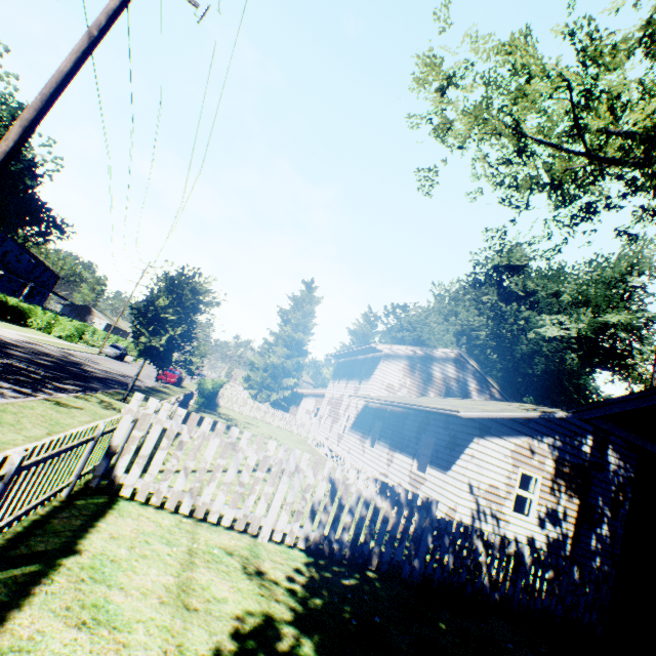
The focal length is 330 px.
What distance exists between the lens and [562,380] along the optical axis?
30.5 metres

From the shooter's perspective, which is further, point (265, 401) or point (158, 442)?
point (265, 401)

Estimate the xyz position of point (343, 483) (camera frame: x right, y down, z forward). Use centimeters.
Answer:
(37, 360, 760)

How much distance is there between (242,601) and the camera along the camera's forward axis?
15.7 ft

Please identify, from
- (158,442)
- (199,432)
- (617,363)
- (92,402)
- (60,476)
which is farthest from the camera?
(617,363)

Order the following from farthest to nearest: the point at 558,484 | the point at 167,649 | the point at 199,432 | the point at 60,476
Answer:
the point at 558,484 > the point at 199,432 > the point at 60,476 > the point at 167,649

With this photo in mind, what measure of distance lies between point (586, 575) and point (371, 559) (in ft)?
21.3

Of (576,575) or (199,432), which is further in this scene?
(576,575)

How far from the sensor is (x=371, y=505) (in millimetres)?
14250

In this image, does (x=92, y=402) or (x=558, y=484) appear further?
(x=92, y=402)

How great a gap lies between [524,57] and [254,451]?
19.2 m

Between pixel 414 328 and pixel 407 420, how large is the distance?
24.8 meters

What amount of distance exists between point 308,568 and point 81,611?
13.4 feet

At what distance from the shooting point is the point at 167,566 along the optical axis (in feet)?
16.1

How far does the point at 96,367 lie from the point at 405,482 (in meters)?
23.6

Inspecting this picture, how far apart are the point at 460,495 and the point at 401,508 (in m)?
4.27

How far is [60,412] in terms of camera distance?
10000mm

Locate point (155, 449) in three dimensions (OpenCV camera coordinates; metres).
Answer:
(-5.45, 3.83, 10.35)

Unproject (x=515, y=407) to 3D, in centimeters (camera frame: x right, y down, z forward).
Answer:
(769, 326, 1348)

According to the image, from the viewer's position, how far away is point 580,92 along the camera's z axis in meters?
14.0

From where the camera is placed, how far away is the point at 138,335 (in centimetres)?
1526

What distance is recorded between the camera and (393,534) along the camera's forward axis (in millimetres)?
7695

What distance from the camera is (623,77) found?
930cm
